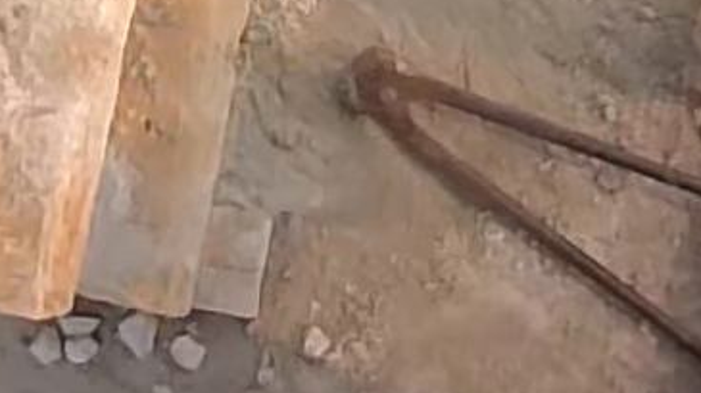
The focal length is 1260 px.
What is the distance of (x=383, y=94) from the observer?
660 millimetres

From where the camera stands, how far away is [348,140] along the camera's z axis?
67.4 cm

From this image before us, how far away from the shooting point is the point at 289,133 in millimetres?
678

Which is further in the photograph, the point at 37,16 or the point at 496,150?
the point at 496,150

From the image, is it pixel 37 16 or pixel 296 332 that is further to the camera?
pixel 296 332

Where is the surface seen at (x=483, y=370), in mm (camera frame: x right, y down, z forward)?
(70, 92, 665)

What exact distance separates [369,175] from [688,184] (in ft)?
0.540

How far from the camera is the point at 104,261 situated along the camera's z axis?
0.614 metres

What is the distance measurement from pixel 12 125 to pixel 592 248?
1.117ft

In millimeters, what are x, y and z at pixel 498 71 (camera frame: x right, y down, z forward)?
(78, -66, 672)

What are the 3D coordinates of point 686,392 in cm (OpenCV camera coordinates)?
(17.1, 10.0, 64.9)

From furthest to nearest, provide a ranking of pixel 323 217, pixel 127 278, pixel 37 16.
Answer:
1. pixel 323 217
2. pixel 127 278
3. pixel 37 16

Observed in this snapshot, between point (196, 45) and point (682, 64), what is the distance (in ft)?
0.820

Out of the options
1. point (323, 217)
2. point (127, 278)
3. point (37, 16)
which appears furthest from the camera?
point (323, 217)

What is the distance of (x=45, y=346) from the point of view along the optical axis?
689 millimetres

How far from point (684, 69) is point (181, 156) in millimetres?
262

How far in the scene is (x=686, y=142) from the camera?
654 millimetres

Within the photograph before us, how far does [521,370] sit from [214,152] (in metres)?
0.197

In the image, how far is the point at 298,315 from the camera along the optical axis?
2.216 feet

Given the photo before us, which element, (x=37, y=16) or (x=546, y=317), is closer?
(x=37, y=16)

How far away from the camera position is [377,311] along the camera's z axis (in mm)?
673

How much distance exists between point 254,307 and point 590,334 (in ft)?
0.579

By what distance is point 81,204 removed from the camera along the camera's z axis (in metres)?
0.448
